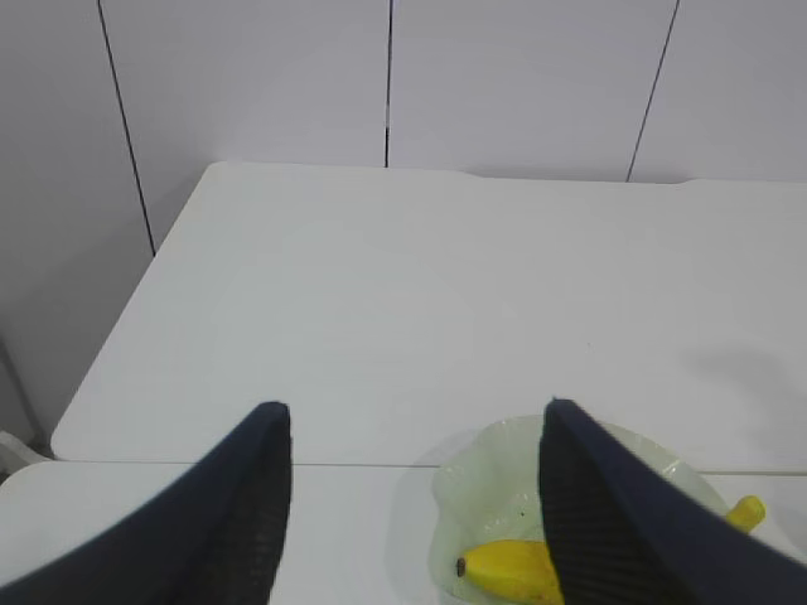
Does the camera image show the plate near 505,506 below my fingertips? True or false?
True.
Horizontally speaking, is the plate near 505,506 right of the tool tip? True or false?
True.
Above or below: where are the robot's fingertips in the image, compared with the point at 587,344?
Below.
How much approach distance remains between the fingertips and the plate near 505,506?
About 11.2 inches.
